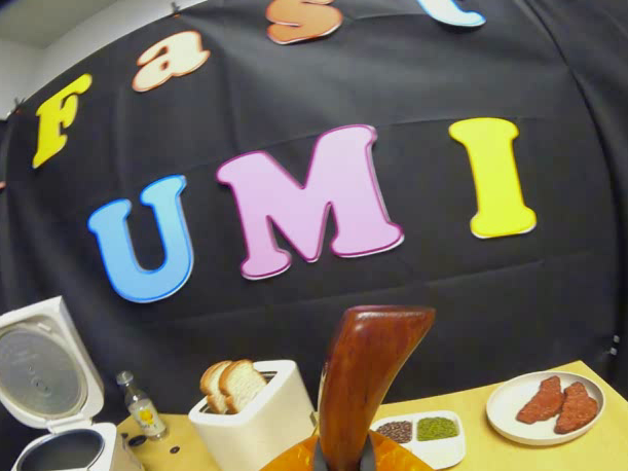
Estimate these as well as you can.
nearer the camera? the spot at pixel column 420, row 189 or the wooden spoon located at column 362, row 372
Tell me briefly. The wooden spoon located at column 362, row 372 is closer.
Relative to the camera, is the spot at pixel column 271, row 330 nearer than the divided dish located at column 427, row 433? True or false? False
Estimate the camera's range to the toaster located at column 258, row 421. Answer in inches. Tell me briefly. 15.0in.
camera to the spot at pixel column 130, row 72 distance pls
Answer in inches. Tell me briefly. 30.2in from the camera.
